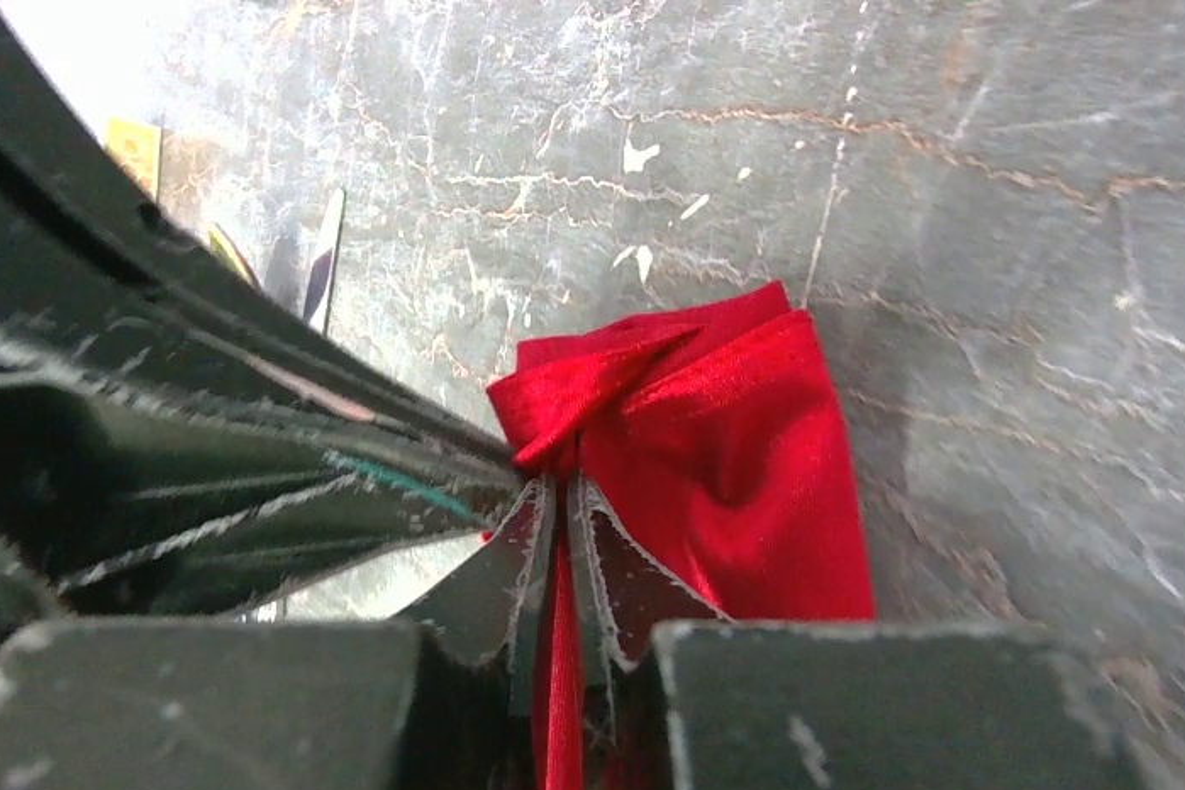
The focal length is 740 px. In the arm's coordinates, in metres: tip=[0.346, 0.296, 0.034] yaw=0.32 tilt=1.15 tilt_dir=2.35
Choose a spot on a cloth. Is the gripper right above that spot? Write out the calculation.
Cloth: at (675, 402)
Spot straight below the gripper: (561, 491)
Error right in the image ≈ 0.025 m
Error up in the image ≈ 0.017 m
Image right, in the arm's axes = (cos(yaw), sin(yaw)) = (cos(0.32), sin(0.32)) = (0.949, 0.315)
Image up, in the arm's axes = (-sin(yaw), cos(yaw)) = (-0.315, 0.949)
Move = error right × image right + error up × image up = 0.025 × (0.949, 0.315) + 0.017 × (-0.315, 0.949) = (0.018, 0.024) m
Target = tip + move = (0.346, 0.296) + (0.018, 0.024) = (0.364, 0.320) m
Length of the move = √(0.018² + 0.024²) = 0.030 m
Lined up (within 0.02 m)? 0.030 ≥ 0.02, so no
